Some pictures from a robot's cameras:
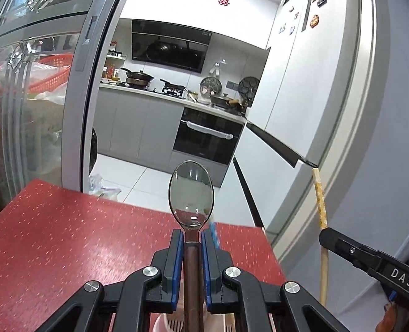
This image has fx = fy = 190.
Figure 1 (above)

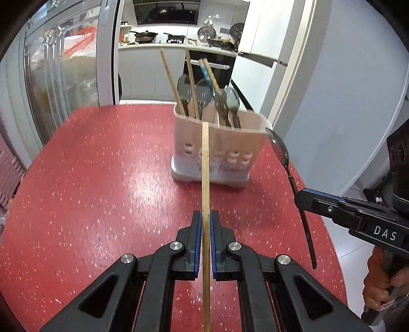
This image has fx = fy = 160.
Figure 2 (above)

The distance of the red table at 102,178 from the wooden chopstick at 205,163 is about 19.7 centimetres.
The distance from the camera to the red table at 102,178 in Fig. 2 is 22.3 centimetres.
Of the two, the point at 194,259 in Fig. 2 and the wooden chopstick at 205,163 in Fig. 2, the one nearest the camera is the point at 194,259 in Fig. 2.
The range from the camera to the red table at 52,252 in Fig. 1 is 27.2 centimetres.
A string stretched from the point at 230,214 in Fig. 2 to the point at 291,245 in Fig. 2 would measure 11.0 centimetres.
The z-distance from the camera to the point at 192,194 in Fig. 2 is 23.9 centimetres.
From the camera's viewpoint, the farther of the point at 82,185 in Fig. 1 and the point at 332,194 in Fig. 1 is the point at 82,185 in Fig. 1.
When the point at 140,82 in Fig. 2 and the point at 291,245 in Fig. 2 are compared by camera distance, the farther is the point at 140,82 in Fig. 2.
